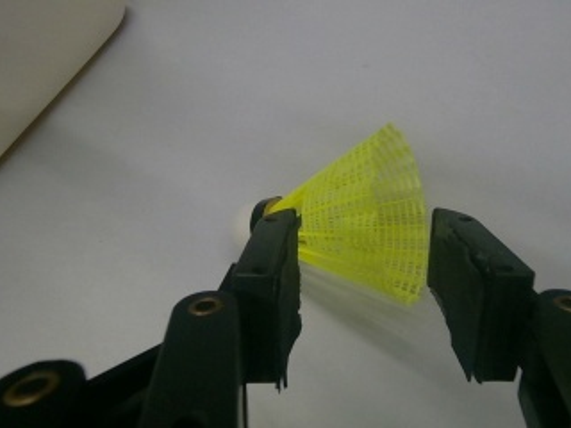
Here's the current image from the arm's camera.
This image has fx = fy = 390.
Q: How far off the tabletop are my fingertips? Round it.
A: 0.06 m
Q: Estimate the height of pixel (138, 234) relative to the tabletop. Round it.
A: 0.00 m
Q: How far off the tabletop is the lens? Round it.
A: 0.17 m
